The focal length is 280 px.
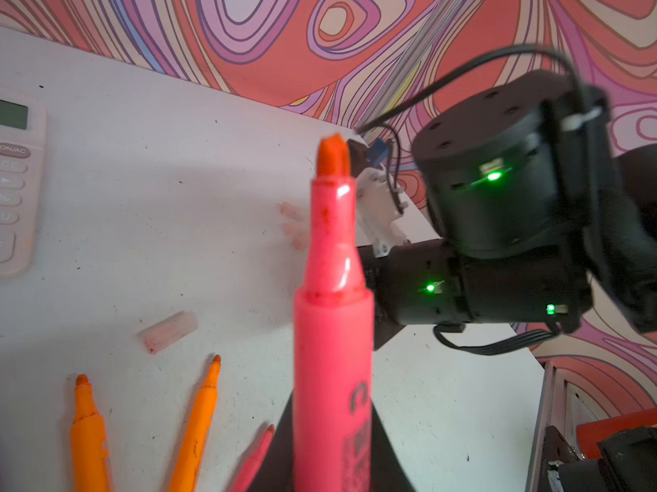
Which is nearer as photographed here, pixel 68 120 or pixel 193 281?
pixel 193 281

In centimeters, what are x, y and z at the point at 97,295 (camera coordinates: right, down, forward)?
(-17.3, 3.5, 20.7)

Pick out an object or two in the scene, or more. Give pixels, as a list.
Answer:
- pink-red pen (334,341)

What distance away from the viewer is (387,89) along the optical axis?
30.58 inches

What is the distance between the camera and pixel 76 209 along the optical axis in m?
0.234

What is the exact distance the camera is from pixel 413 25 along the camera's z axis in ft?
2.199

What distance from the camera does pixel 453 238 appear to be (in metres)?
0.147

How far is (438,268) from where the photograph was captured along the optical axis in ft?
0.576

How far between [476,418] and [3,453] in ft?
1.442

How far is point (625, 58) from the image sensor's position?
486mm

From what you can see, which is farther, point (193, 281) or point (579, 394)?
point (579, 394)

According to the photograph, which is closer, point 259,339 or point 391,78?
point 259,339

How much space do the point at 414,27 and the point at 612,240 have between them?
2.493ft

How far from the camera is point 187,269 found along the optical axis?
25.9 cm

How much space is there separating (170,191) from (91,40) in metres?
0.276

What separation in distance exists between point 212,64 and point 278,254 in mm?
378

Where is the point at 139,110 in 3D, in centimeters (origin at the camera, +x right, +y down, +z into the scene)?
(-24.0, -16.1, 34.7)

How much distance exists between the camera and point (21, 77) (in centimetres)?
27.8
